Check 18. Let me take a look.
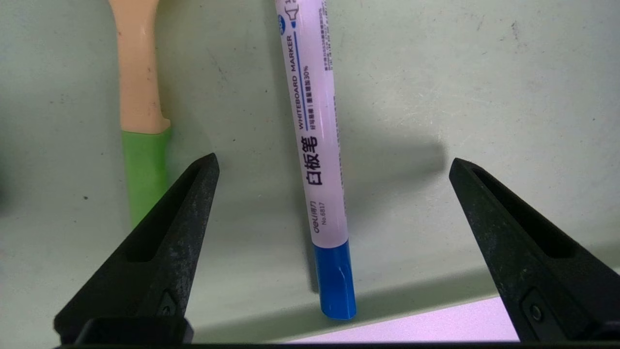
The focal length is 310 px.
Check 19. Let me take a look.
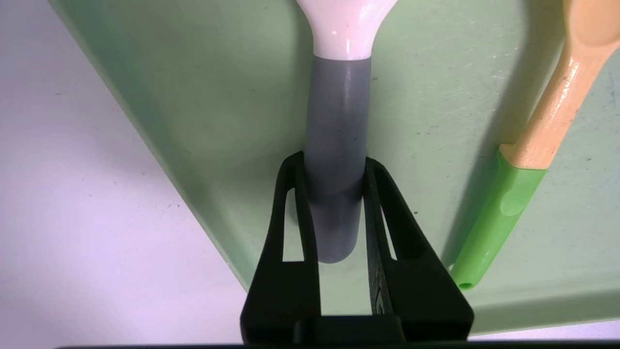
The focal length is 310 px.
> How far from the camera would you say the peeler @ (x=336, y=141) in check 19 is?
It's 12.0 cm away.
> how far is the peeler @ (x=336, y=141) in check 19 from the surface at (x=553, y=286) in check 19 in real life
14.6 cm or so.
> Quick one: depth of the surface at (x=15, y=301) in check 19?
19.8 cm.
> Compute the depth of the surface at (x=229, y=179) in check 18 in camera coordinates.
Close to 13.1 cm.
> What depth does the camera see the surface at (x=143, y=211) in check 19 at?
The depth is 15.0 cm.
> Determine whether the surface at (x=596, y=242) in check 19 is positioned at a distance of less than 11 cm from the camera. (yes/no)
No.
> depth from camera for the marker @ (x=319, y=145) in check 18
Somewhere near 11.1 cm.
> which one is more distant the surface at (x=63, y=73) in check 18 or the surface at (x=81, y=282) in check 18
The surface at (x=81, y=282) in check 18 is the farther one.
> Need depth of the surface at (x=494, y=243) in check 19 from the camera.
Somewhere near 13.2 cm.
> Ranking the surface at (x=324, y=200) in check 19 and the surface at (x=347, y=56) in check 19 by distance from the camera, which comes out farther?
The farther one is the surface at (x=324, y=200) in check 19.
